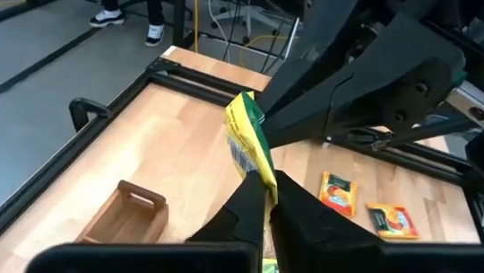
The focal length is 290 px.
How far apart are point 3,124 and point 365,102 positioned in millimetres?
1924

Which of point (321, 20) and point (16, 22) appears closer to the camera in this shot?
point (321, 20)

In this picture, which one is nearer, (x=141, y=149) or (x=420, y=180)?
(x=141, y=149)

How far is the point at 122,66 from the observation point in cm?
205.9

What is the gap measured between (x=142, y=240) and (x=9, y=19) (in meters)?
2.721

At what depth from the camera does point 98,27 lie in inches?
93.59

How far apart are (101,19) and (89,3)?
0.410 metres

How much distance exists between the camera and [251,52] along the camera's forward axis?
2441 millimetres

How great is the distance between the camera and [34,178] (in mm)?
427

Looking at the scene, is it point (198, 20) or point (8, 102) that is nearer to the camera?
point (8, 102)

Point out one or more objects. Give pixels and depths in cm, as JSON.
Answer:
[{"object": "yellow-green sachet", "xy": [249, 137], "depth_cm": 11.1}]

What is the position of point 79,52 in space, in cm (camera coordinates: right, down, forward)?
(-118.4, -61.3, 209.0)

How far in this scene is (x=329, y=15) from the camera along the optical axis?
0.435 ft

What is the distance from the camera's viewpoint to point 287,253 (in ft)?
0.246

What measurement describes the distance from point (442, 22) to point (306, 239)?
0.121 metres

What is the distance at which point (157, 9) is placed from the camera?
7.470ft

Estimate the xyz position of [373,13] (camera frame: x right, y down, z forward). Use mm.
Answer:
(63, -59, 139)

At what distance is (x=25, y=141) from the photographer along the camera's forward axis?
1.471m
